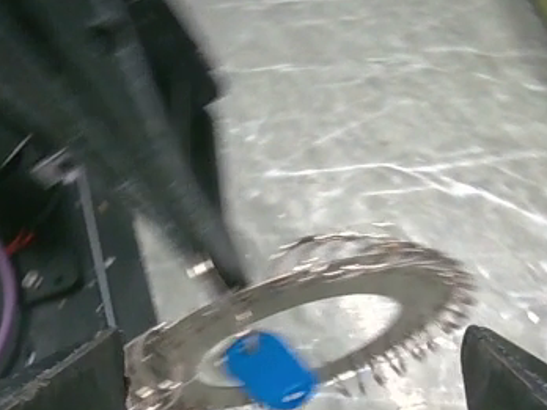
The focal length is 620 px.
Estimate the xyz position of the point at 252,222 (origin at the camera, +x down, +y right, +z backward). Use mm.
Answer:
(15, -17, -511)

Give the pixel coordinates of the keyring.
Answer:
(387, 291)

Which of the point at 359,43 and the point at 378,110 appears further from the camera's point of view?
the point at 359,43

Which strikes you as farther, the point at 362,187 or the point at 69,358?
the point at 362,187

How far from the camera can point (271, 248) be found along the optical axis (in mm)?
493

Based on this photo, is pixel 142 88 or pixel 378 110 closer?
pixel 142 88

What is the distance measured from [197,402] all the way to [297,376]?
0.116 feet

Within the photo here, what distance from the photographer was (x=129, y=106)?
0.18m

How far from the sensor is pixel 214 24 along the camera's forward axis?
67.5 cm

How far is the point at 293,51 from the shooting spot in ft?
2.06

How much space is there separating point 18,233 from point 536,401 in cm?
50.0

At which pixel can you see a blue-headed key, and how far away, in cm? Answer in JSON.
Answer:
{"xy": [267, 369], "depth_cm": 19.9}

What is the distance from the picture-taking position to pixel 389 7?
64.5 cm

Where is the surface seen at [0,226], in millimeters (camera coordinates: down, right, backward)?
(19, -222, -518)

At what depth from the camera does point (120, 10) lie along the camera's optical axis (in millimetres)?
181

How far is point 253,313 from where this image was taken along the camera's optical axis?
0.634 ft

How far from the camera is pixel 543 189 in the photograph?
1.579 ft

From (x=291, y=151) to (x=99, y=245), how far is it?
18.2cm

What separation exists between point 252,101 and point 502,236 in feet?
0.87
